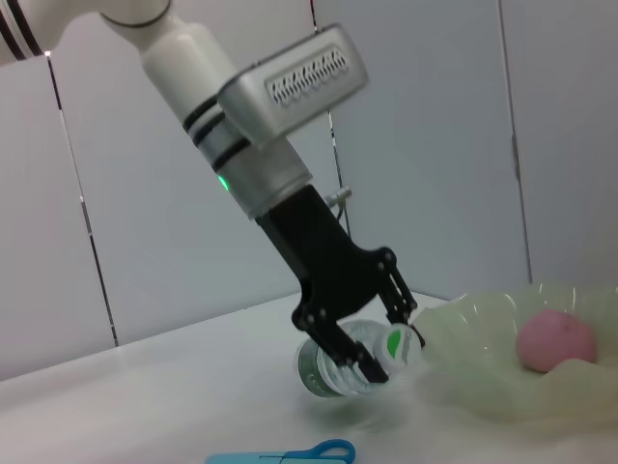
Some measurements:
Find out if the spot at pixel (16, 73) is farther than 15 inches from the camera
yep

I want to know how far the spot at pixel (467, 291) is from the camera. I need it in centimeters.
75.5

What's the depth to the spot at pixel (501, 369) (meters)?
0.553

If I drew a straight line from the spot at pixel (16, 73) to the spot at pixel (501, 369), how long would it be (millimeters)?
689

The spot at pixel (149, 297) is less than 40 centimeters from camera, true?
nope

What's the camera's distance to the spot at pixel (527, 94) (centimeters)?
59.4

